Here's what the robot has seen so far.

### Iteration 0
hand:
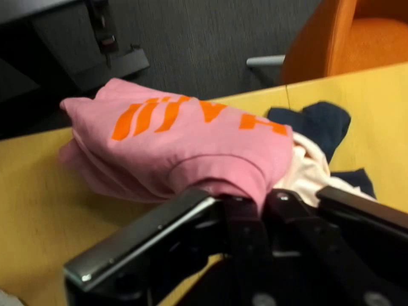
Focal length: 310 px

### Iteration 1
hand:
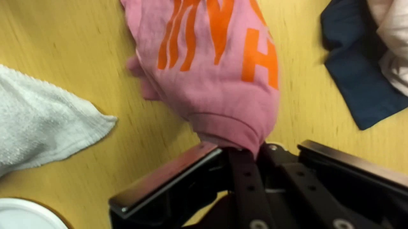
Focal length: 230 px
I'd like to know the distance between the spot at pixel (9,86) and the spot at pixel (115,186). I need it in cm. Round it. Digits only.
19
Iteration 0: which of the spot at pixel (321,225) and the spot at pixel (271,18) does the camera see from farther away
spot at pixel (271,18)
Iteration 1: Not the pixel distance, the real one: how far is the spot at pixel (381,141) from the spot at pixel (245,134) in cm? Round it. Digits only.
32
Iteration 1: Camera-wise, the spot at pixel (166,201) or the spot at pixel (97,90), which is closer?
spot at pixel (166,201)
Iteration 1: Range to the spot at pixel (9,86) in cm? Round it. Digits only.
29
